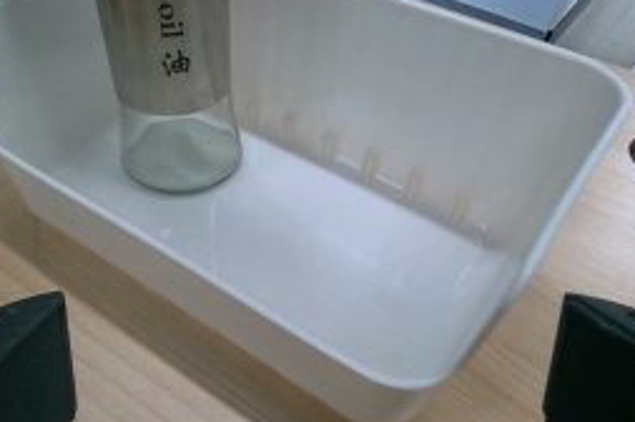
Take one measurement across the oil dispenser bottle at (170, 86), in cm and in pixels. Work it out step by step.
Real span ≈ 5.0 cm
Opposite edges: (117, 91), (230, 81)
Apparent span = √((230 - 117)² + (91 - 81)²) = 113 px
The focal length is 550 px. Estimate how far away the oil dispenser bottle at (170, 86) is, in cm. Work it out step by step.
Distance from the camera = focal length × real span / apparent span = 550 × 5.0 / 113 = 24.3 cm
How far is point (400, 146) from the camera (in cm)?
26.8
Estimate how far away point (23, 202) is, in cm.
25.9
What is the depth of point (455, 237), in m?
0.264
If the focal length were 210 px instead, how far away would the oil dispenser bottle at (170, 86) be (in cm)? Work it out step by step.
Distance from the camera = focal length × real span / apparent span = 210 × 5.0 / 113 = 9.3 cm
